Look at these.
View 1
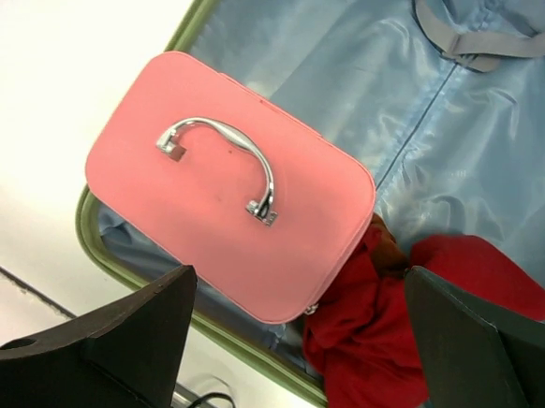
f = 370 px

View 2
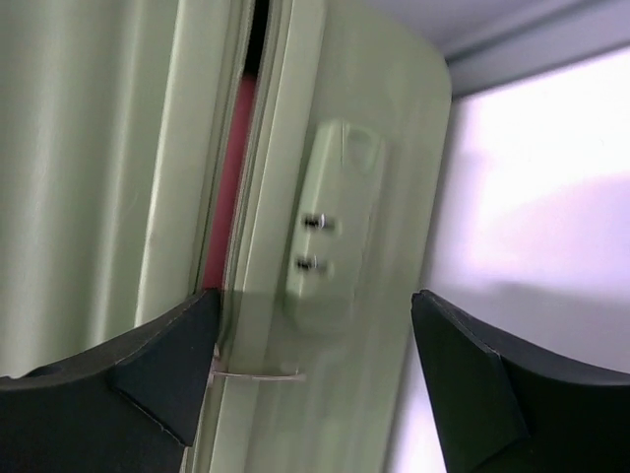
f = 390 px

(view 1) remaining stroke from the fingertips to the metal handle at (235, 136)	0.114 m
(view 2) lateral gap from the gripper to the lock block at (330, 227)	right: 0.009 m
